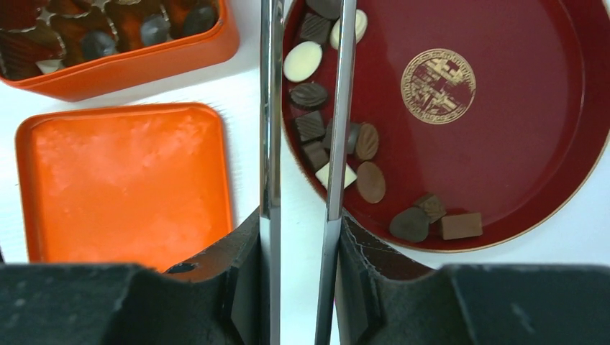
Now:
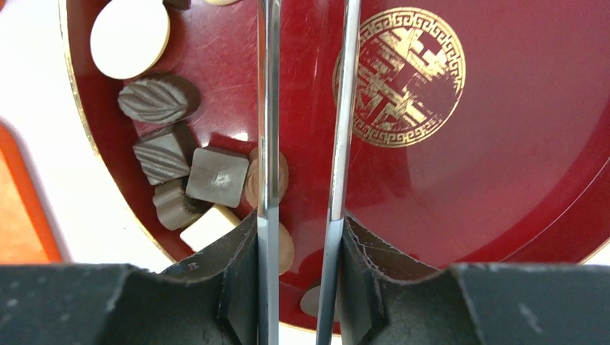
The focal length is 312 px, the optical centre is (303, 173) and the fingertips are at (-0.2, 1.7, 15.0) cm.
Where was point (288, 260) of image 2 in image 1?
[380, 192]
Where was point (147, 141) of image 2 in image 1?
[304, 115]
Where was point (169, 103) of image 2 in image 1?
[318, 94]
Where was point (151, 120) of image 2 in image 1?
[307, 103]
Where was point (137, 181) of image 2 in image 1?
[296, 137]
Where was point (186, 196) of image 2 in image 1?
[323, 146]
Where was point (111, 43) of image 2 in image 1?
[294, 62]
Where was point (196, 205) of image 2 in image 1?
[327, 152]
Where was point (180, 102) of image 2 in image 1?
[324, 94]
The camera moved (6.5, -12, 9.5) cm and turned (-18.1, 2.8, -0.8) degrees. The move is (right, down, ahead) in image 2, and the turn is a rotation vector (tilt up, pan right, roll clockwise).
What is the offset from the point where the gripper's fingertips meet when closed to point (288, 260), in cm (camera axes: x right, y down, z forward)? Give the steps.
Same point in image 1: (380, 192)
Lens distortion: small
With the camera's turn undone = (380, 192) rotated by (18.1, -2.8, 0.8) degrees = (366, 93)
Parallax in y = 93 − 260 = -167 px
Pixels from centre = 93 − 173 = -80 px
Depth = (focal length × move down − pixels from centre × move ahead) ÷ parallax = (312 × (-12) − (-80) × 9.5) ÷ (-167) = (-3744 − (-760)) ÷ (-167) = -2984 ÷ (-167) = 17.9 cm
Right of the camera = (x − centre x) × depth ÷ focal length = (288 − 303) × 17.9 ÷ 312 = -0.9 cm
Down from the camera = (y − centre y) × depth ÷ focal length = (260 − 173) × 17.9 ÷ 312 = 5.0 cm
Offset = (right, down, depth) − fingertips = (-0.9, 5.0, 17.9) − (-0.2, 1.7, 15.0) = (-0.7, 3.3, 2.9) cm
Would closing now pinch that exact spot? no
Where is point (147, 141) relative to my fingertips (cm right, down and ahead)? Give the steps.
Same point in image 1: (304, 115)
Lens distortion: small
With the camera's turn undone = (304, 115) rotated by (18.1, -2.8, 0.8) degrees = (289, 2)
Parallax in x = 289 − 147 = 142 px
Pixels from centre = 289 − 303 = -14 px
Depth = (focal length × move right − pixels from centre × move ahead) ÷ parallax = (312 × 6.5 − (-14) × 9.5) ÷ 142 = (2028 − (-133)) ÷ 142 = 2161 ÷ 142 = 15.2 cm
Right of the camera = (x − centre x) × depth ÷ focal length = (147 − 303) × 15.2 ÷ 312 = -7.6 cm
Down from the camera = (y − centre y) × depth ÷ focal length = (141 − 173) × 15.2 ÷ 312 = -1.6 cm
Offset = (right, down, depth) − fingertips = (-7.6, -1.6, 15.2) − (-0.2, 1.7, 15.0) = (-7.4, -3.3, 0.2) cm
Would closing now pinch that exact spot? no
